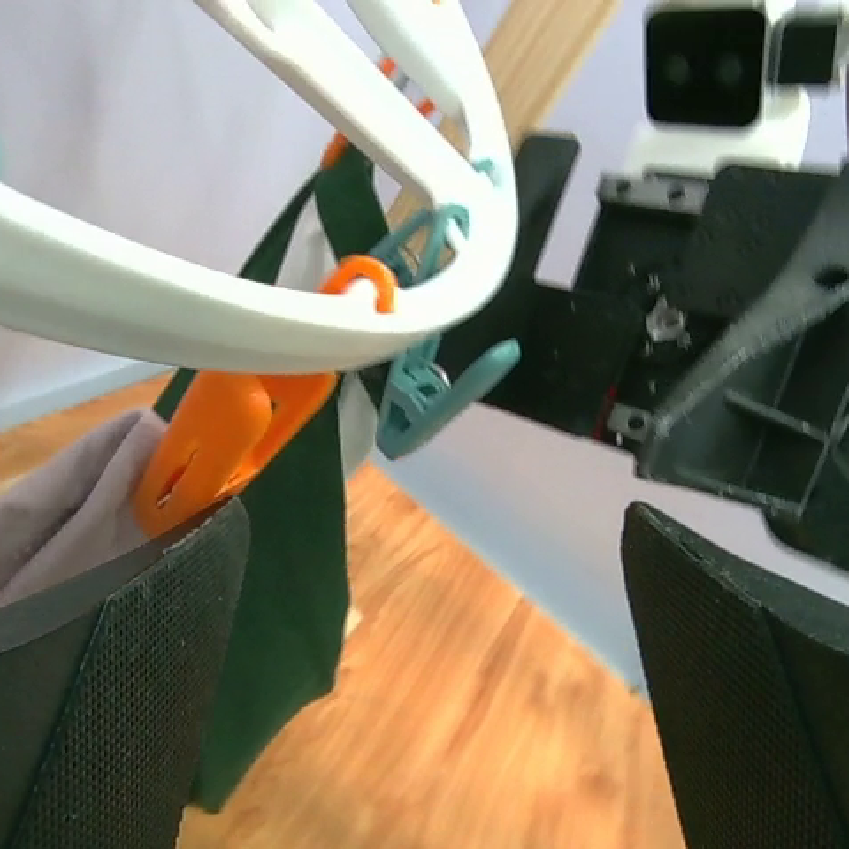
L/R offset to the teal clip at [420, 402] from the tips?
0.4 centimeters to the left
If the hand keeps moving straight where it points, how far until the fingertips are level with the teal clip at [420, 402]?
4.6 centimeters
